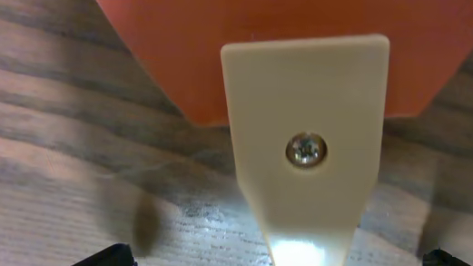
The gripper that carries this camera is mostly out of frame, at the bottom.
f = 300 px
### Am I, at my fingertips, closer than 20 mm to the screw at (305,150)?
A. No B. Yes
A

